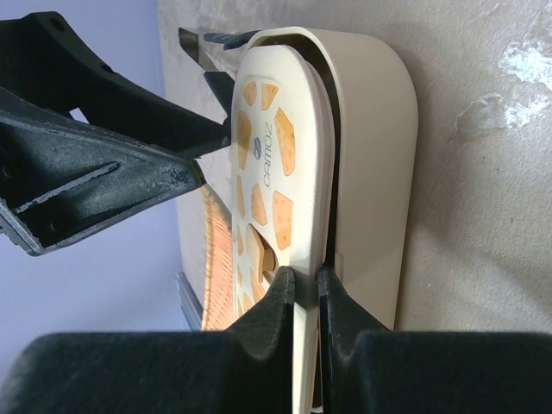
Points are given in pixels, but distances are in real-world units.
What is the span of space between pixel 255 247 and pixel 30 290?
602 mm

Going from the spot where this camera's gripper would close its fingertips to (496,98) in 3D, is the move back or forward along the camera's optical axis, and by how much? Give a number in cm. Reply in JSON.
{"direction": "back", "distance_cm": 2.8}

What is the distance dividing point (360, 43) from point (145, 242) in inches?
24.42

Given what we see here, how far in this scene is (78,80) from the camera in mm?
218

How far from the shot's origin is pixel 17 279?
62.2 centimetres

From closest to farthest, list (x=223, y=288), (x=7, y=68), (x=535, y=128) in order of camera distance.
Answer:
(x=535, y=128), (x=7, y=68), (x=223, y=288)

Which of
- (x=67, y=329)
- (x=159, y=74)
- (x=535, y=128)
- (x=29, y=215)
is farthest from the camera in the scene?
(x=67, y=329)

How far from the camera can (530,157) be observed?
0.369ft

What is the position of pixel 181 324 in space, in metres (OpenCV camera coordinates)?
(-0.195, 0.246, 0.798)

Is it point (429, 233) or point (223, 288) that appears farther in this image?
point (223, 288)

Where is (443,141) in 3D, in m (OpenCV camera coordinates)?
(0.066, -0.026, 0.142)

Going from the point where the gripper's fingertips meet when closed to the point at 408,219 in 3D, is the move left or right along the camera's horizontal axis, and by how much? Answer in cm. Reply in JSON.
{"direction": "right", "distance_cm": 4.8}

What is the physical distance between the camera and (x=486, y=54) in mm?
120

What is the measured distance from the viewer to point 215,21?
1.133 feet

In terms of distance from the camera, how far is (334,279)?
0.383 ft

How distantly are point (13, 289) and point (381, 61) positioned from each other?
2.262ft

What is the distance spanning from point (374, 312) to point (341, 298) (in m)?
0.08

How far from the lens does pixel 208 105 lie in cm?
40.5

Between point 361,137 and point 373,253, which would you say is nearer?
point 361,137

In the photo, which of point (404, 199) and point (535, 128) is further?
point (404, 199)

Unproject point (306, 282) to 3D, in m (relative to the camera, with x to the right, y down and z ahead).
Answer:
(0.010, 0.023, 0.115)

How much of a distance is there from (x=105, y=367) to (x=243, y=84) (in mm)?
163

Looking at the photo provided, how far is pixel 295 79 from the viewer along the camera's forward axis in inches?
5.18

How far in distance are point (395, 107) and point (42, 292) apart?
2.254 ft

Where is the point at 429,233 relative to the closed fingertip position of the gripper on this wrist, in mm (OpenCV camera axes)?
(54, -17, 9)

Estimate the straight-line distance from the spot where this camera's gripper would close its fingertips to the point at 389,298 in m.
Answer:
0.05

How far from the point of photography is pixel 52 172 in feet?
0.58
